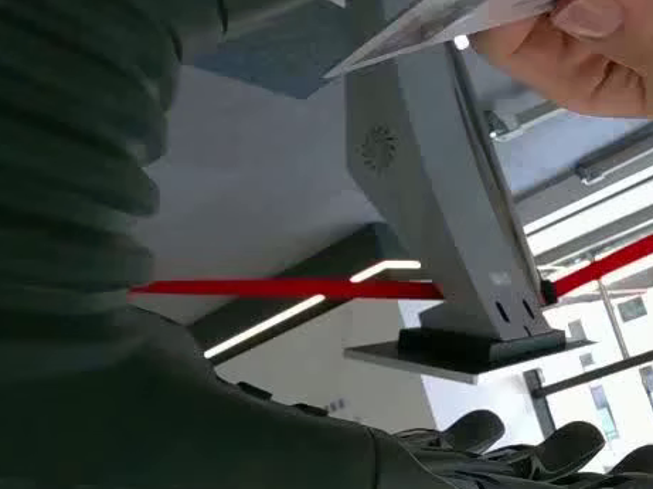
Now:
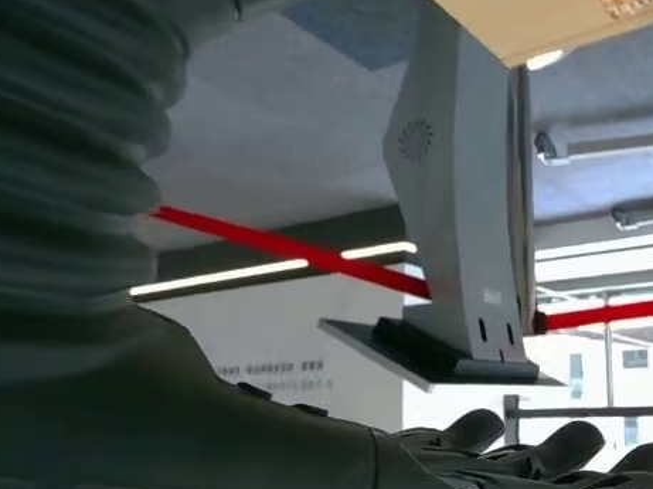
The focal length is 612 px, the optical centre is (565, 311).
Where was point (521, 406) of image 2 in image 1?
[544, 381]
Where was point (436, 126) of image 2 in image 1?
[395, 129]
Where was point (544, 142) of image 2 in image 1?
[493, 119]
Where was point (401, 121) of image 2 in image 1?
[357, 134]
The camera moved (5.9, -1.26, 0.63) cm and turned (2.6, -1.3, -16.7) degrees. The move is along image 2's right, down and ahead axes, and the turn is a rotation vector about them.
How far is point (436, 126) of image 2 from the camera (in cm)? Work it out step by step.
In image 1: (395, 129)
Lens distortion: small
Corrected for the turn = (395, 129) rotated by (-2.6, 1.3, 16.7) degrees = (466, 121)
Disparity in x = 466 − 436 = 30 px
Pixels from centre = 466 − 565 = -99 px
Depth = (focal length × move right − pixels from centre × move ahead) ÷ disparity = (612 × 5.9 − (-99) × 0.63) ÷ 30 = (3610.8 − (-62.37)) ÷ 30 = 3673.17 ÷ 30 = 122.4 cm
